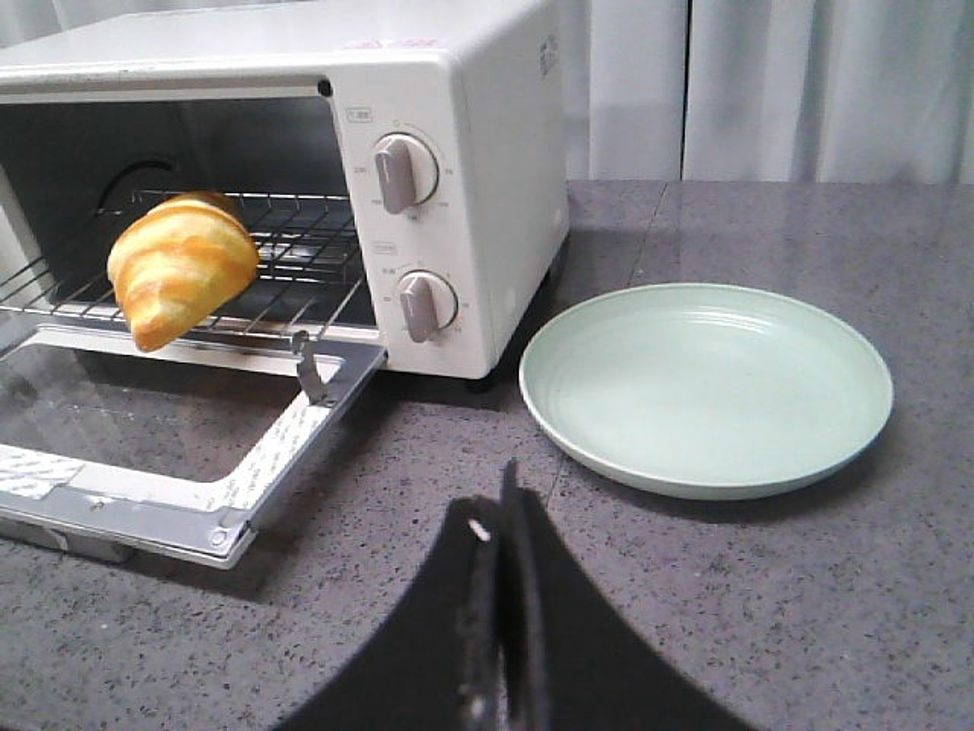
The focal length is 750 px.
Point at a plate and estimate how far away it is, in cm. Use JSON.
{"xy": [702, 392], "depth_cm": 43.6}
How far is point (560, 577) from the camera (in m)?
0.087
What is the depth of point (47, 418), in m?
0.491
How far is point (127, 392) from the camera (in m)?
0.507
